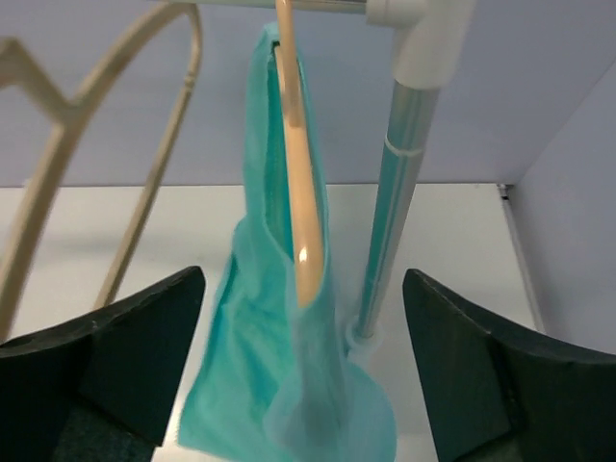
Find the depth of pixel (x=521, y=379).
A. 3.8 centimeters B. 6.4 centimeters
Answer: B
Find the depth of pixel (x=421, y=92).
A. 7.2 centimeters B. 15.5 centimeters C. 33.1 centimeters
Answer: B
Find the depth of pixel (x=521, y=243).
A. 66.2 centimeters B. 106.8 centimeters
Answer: A
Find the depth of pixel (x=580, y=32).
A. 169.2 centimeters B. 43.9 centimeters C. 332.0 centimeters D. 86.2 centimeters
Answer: B
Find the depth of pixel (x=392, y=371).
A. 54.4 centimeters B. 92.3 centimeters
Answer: A
